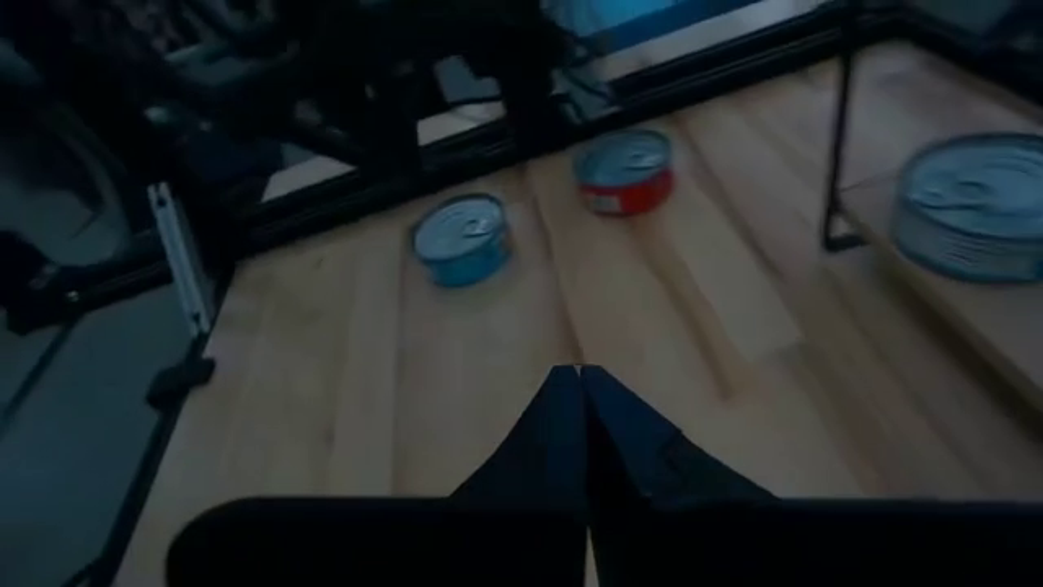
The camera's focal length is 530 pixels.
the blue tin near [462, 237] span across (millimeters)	76
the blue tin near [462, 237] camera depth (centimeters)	44.1
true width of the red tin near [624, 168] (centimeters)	8.1
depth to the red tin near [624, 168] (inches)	17.6
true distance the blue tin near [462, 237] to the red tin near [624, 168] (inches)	5.9
